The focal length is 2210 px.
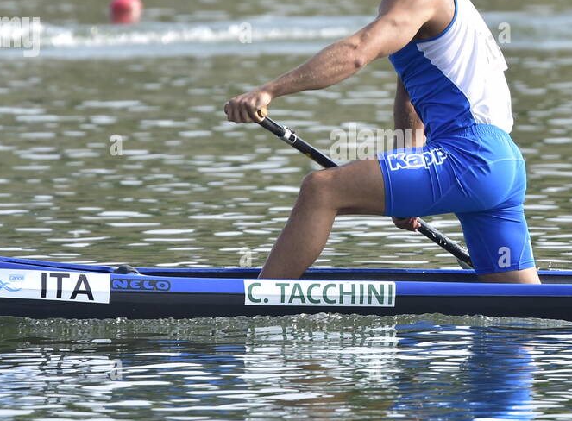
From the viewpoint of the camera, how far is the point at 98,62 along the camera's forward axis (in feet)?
78.5

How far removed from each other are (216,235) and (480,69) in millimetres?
3934

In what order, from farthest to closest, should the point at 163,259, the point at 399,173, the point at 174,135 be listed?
the point at 174,135 → the point at 163,259 → the point at 399,173

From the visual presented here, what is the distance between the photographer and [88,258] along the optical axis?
13.7 meters

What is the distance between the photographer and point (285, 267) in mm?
11248

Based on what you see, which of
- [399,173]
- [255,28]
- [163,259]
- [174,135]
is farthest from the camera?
[255,28]

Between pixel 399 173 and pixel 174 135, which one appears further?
pixel 174 135

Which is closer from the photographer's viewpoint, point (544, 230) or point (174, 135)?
point (544, 230)

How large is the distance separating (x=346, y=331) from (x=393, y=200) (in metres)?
1.05

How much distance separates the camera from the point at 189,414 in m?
10.0

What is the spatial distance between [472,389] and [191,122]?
9652 mm

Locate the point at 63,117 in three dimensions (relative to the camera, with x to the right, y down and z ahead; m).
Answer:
(-2.00, -0.83, 19.97)

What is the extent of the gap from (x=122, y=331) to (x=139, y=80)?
36.2 feet

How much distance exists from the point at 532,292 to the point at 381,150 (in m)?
6.45

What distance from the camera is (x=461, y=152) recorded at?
10.9 metres

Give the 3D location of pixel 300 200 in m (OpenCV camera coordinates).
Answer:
(0.07, -0.05, 10.96)

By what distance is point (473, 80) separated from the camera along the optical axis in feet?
35.7

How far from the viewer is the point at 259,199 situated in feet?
51.9

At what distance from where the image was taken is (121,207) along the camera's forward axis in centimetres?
1554

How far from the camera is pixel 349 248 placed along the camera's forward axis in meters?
14.1

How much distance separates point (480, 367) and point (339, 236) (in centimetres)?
386

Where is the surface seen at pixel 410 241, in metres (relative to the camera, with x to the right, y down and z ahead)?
(0.81, 0.20, 14.37)

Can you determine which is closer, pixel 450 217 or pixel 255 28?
pixel 450 217
